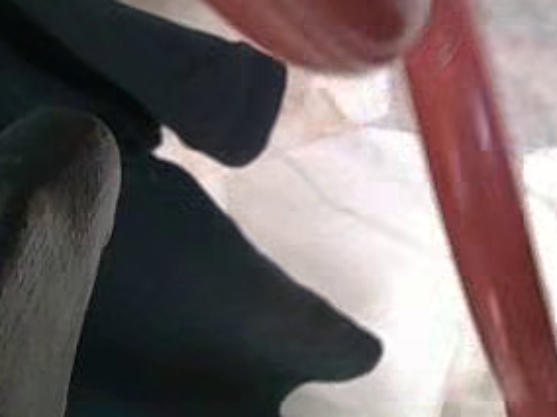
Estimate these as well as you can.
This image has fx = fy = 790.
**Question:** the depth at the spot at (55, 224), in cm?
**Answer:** 8

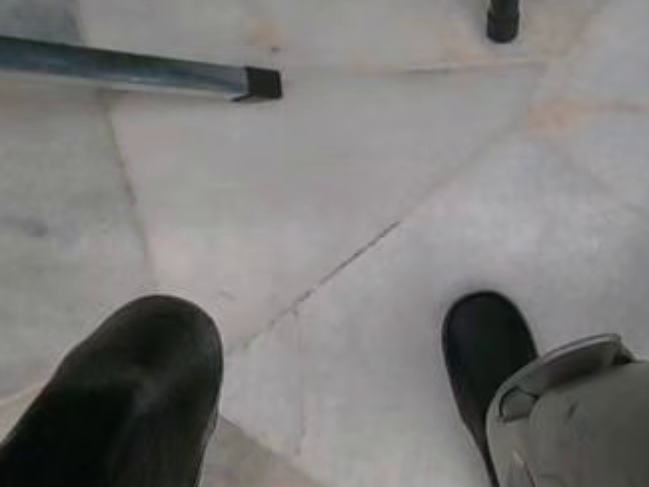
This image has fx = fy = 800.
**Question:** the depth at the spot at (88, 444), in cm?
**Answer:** 7

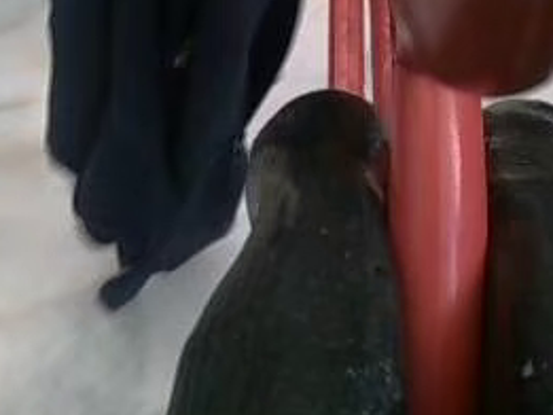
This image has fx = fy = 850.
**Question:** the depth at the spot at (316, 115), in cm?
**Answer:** 8

